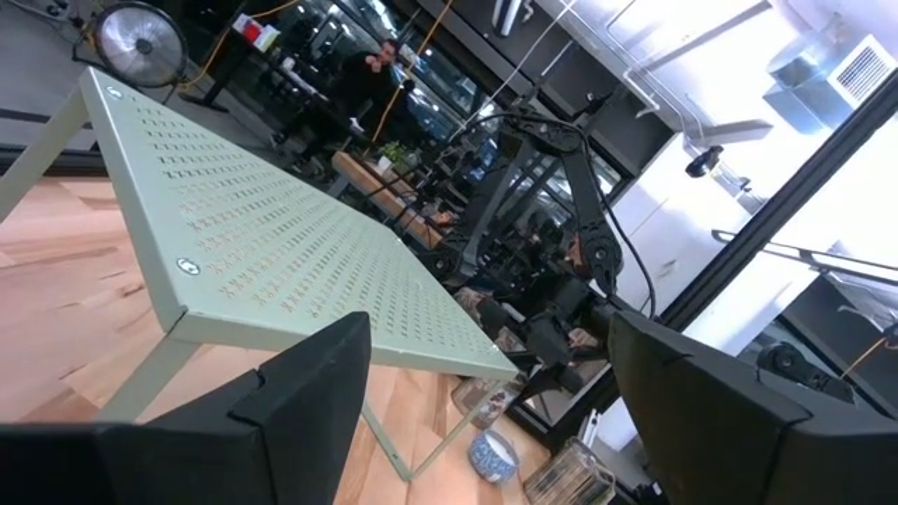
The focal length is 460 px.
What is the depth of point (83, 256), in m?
0.393
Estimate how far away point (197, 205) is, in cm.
24.9
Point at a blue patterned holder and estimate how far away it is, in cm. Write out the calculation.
Location: (491, 455)
Edge pixels: (475, 439), (512, 476)
Size in the image = sqrt((512 - 475)^2 + (476 - 439)^2) = 52 px
True size: about 6.7 cm
Distance = focal length * true size / size in the image = 460 * 6.7 / 52 = 59.3 cm
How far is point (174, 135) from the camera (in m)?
0.311
